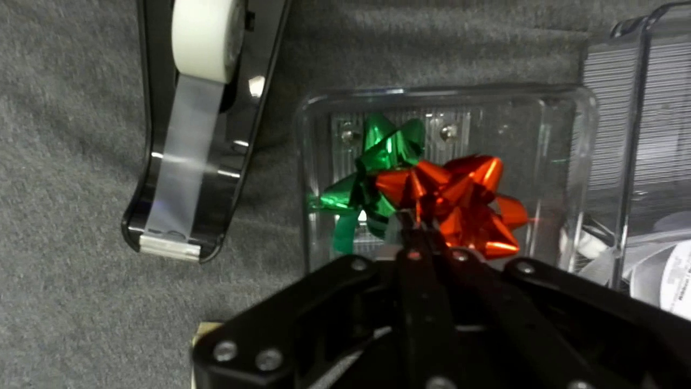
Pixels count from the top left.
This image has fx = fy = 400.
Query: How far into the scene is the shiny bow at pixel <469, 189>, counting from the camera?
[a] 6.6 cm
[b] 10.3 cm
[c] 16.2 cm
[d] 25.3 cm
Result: c
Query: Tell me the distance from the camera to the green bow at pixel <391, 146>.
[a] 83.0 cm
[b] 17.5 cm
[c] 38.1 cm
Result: b
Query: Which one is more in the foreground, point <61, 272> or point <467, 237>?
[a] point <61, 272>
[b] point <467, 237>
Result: b
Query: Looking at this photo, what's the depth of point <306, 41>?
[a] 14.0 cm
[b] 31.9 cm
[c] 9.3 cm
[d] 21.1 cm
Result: d
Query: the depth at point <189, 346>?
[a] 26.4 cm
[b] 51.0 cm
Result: a
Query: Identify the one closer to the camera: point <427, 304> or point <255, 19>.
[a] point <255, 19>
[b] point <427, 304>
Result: b
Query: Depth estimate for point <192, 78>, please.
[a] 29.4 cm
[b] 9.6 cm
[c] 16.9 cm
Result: c
